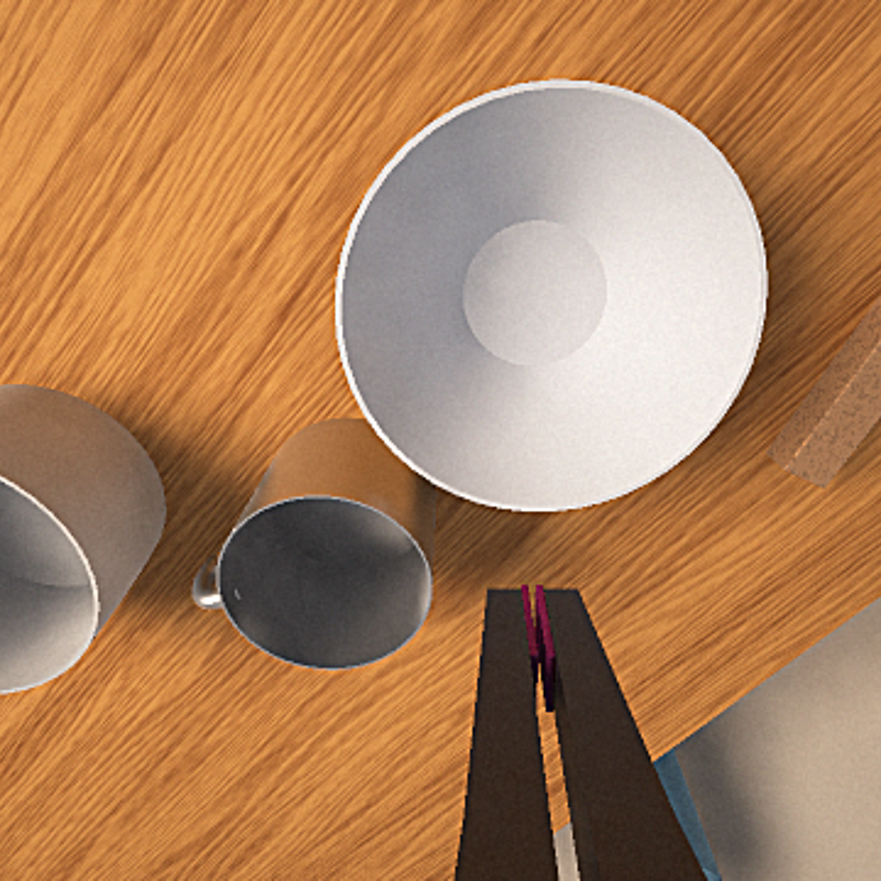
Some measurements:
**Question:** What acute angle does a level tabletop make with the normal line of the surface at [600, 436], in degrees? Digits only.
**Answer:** 41

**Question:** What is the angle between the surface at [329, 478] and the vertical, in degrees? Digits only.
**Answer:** 0

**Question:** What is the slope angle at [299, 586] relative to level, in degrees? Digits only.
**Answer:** 90

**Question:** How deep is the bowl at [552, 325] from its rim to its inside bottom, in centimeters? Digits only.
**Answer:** 5.8

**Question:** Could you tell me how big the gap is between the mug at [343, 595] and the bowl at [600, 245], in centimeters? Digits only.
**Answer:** 1.3

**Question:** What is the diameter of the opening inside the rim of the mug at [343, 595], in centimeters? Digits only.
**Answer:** 9.2

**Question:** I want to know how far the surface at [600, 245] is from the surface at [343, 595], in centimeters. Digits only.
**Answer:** 22.6

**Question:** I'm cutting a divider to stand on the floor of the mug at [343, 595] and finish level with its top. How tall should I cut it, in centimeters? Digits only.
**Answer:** 7.9

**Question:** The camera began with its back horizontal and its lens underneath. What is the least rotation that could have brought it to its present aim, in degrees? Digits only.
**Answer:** 24

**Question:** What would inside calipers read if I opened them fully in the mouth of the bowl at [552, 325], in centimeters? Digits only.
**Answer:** 17.2

